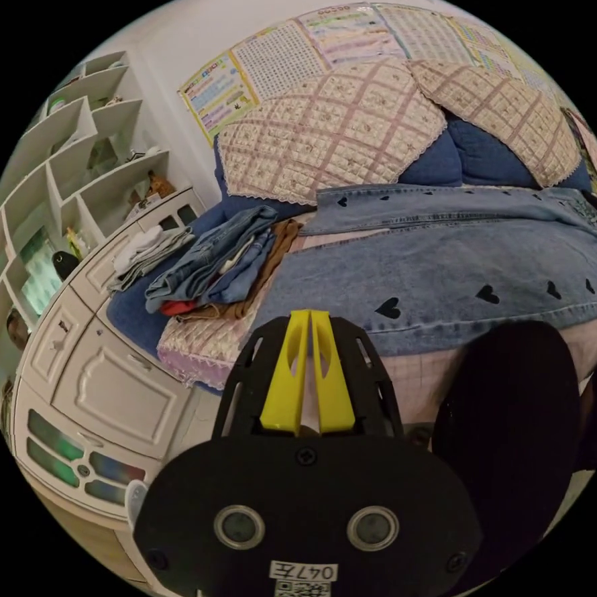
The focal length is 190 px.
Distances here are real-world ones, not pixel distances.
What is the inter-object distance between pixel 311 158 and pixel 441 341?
0.781 m

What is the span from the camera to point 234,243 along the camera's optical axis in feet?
1.751

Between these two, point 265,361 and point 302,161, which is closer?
point 265,361

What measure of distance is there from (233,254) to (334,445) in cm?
53.5

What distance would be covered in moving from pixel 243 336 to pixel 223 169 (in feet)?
3.072

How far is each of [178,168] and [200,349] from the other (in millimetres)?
1494

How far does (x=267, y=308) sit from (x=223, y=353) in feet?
0.522

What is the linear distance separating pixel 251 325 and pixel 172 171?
1.579 metres

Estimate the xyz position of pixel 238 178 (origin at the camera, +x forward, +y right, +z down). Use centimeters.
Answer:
(81.4, -30.2, -59.6)

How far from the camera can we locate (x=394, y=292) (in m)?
0.302

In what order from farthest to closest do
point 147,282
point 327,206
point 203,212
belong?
point 203,212, point 327,206, point 147,282

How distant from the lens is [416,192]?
57.1 centimetres

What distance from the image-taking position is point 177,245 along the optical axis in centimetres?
69.2

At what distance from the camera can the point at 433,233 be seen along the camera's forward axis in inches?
14.52

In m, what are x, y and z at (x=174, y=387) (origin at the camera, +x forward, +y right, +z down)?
(1.001, -0.823, 0.563)

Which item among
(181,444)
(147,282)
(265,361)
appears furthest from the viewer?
(181,444)

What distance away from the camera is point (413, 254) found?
34.7cm

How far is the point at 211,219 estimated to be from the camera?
2.967ft

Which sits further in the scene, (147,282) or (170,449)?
(170,449)

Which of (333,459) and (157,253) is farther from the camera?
(157,253)

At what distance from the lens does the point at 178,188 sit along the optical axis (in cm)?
121.0

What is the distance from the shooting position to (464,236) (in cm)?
31.8

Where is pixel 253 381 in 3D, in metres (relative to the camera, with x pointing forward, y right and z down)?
(0.074, -0.019, 0.035)
